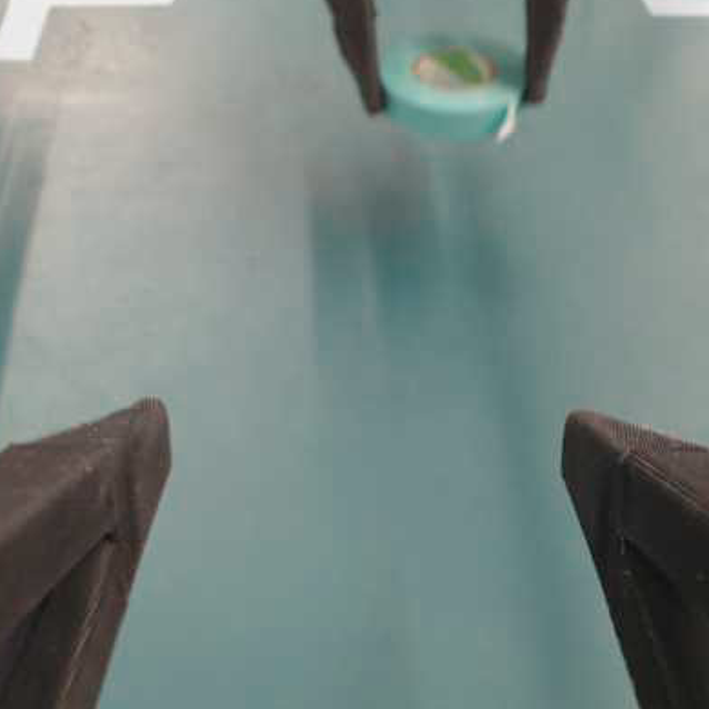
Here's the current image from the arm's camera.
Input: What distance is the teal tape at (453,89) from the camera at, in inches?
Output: About 14.1 in
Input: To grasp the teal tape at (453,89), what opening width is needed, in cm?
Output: About 4.3 cm
